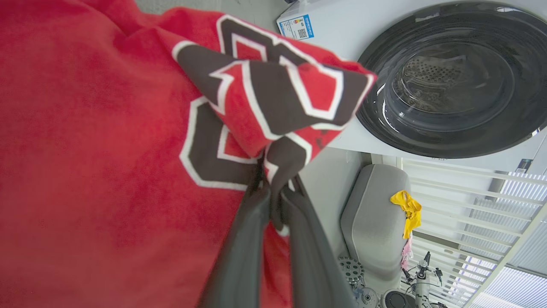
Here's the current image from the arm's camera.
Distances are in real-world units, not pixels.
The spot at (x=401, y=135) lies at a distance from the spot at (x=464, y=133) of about 13.9 centimeters.
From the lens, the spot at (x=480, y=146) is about 48.3 centimeters away.
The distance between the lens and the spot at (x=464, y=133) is 50.4 centimeters.
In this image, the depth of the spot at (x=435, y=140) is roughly 53.8 centimeters.
